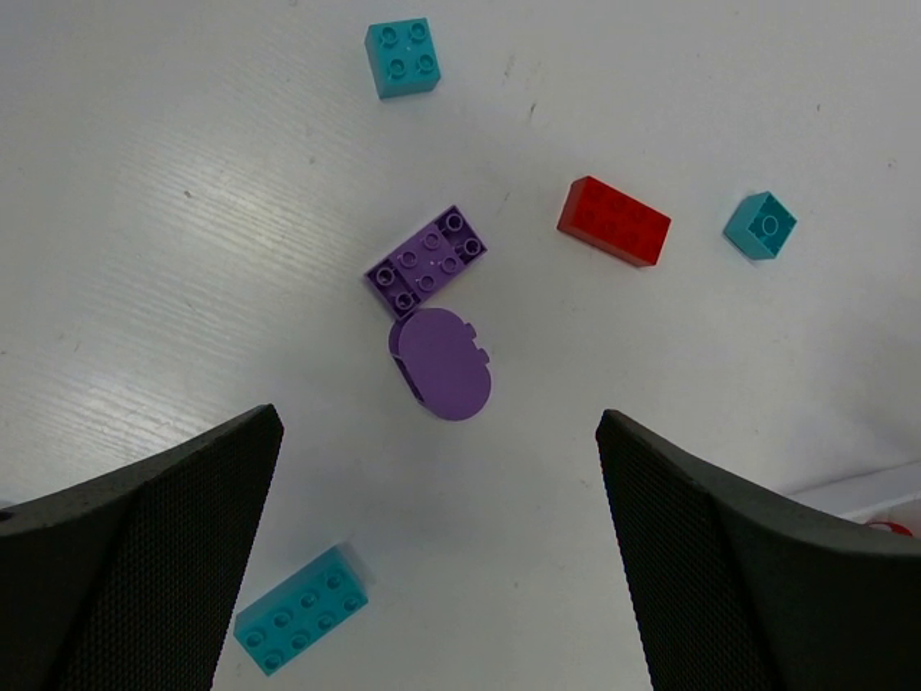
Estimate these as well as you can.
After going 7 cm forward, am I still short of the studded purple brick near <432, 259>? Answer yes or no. yes
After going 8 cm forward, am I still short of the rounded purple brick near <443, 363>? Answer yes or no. yes
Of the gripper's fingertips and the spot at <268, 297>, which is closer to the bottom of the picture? the gripper's fingertips
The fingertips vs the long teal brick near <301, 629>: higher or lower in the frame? higher
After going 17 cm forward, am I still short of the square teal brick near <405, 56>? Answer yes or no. yes
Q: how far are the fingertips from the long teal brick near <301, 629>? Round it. roughly 21 cm
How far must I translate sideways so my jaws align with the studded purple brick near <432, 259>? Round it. left: 1 cm
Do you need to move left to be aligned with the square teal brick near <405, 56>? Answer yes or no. yes
